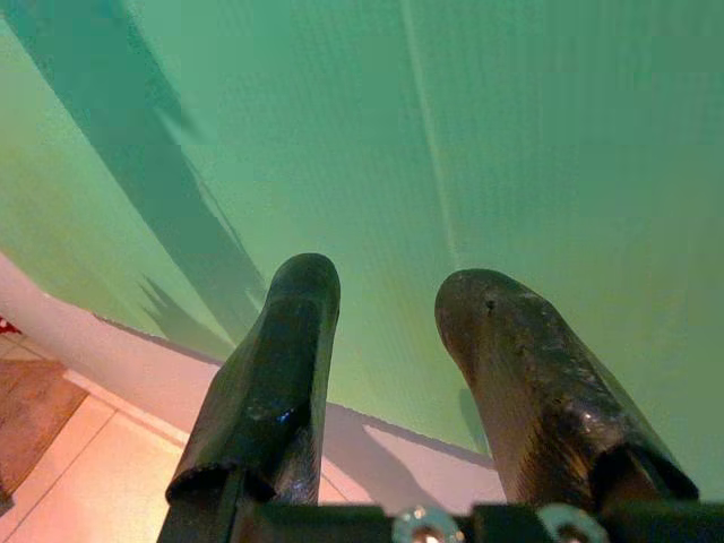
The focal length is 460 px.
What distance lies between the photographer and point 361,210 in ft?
0.453

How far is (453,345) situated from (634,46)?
0.064 m

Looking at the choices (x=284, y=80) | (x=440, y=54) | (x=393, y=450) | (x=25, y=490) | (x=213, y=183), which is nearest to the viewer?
(x=440, y=54)

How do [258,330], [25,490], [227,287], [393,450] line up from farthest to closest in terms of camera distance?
[25,490], [393,450], [227,287], [258,330]

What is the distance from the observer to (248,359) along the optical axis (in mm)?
66

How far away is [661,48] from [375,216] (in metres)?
0.080

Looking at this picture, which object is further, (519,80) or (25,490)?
(25,490)

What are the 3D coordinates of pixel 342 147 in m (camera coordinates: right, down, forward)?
(-0.005, -0.032, 0.125)

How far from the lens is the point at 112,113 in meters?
0.168

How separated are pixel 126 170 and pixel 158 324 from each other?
0.517 ft

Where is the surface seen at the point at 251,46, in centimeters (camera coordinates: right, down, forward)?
(-2.8, -5.6, 11.7)

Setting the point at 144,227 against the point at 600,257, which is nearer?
the point at 600,257

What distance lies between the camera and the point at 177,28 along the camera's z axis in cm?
12.5

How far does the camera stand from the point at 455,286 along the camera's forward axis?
10.8cm

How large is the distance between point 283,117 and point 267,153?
0.67 inches

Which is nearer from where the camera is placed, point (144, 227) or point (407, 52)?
point (407, 52)

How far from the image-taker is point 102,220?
24.2 cm

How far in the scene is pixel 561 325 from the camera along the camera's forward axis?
0.076 metres

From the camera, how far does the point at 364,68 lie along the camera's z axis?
0.105 m

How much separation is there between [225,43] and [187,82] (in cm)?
2.5

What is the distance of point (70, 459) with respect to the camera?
1.033 metres

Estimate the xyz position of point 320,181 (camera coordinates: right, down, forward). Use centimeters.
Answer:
(-1.3, -2.6, 13.9)

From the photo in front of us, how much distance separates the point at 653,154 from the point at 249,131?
4.17 inches
